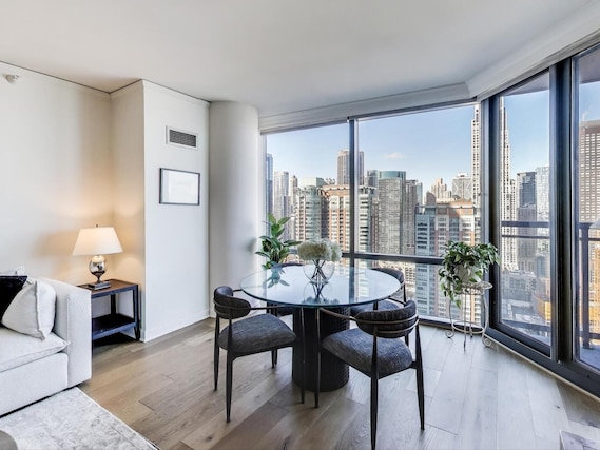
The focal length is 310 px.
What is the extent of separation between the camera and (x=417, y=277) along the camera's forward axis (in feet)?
11.7

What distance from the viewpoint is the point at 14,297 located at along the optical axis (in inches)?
90.9

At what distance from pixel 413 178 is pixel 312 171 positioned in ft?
4.41

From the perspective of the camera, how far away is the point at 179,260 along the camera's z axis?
357 centimetres

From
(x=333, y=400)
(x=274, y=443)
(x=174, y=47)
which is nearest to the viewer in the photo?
(x=274, y=443)

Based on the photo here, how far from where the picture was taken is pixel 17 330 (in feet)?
7.25

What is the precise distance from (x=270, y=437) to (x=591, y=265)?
251 centimetres

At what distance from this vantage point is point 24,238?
9.71 feet

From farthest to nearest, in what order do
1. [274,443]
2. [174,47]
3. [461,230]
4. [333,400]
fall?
[461,230] → [174,47] → [333,400] → [274,443]

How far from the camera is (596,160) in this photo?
6.96 ft

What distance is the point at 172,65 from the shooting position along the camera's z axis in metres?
2.87

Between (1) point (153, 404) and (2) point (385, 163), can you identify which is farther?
(2) point (385, 163)

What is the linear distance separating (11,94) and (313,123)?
3028mm

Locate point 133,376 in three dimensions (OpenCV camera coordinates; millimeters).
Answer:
(-1331, 1218, 2531)

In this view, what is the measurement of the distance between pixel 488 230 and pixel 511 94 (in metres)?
1.30

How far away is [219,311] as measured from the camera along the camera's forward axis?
203 centimetres

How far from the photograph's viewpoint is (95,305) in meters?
3.38

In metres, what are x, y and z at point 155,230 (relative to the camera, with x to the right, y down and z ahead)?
(-1.52, 0.06, 3.32)

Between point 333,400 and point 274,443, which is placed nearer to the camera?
point 274,443

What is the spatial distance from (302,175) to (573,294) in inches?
123

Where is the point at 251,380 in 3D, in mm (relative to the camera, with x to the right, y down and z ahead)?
(-372, 1210, 2410)

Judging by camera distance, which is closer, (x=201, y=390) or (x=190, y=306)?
(x=201, y=390)

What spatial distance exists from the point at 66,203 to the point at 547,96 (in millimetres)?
4552
